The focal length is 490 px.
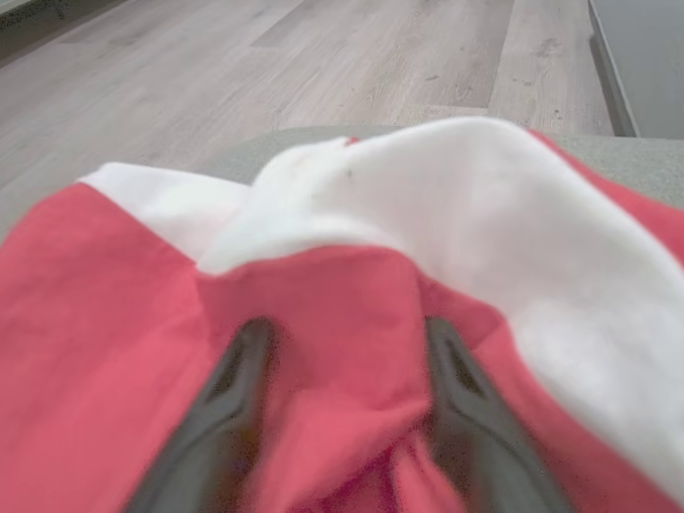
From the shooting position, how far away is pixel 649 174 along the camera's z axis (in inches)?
9.03

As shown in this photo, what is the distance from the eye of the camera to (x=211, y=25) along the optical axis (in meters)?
1.69

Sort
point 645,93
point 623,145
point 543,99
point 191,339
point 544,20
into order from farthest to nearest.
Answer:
1. point 544,20
2. point 543,99
3. point 645,93
4. point 623,145
5. point 191,339

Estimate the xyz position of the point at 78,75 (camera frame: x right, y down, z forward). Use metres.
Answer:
(-0.774, -0.532, 1.472)

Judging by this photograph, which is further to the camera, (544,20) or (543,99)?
(544,20)

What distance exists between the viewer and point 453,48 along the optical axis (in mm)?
1373

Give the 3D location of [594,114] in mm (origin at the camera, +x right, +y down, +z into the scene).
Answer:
(529, -297, 1044)

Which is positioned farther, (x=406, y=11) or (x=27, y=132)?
(x=406, y=11)

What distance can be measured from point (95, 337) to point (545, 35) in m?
1.55

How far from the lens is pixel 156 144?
110.5 cm

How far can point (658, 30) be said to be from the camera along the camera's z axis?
0.71 m

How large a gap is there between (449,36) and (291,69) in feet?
1.51

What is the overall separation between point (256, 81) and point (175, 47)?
1.369 ft

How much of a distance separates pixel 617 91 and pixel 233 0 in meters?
1.50

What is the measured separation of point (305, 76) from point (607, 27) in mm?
698

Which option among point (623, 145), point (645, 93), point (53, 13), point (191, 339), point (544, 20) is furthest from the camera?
point (53, 13)

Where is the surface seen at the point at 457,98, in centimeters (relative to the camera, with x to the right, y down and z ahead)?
(26.3, -35.8, 114.5)

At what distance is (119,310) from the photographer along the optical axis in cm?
11.4

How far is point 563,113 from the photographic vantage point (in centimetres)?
106.1

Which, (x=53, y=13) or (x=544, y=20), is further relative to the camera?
(x=53, y=13)

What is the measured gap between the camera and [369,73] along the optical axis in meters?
1.30

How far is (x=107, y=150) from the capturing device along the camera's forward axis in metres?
1.11

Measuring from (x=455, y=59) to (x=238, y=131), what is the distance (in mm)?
606
